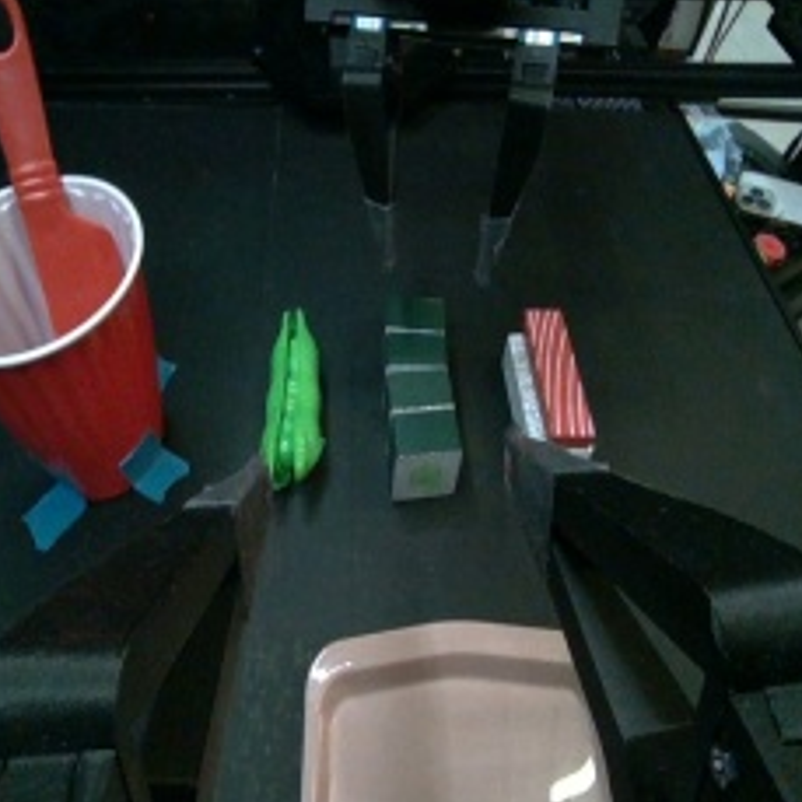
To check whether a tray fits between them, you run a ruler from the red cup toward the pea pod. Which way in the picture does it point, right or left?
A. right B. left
A. right
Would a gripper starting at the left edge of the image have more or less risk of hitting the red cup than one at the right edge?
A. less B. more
B. more
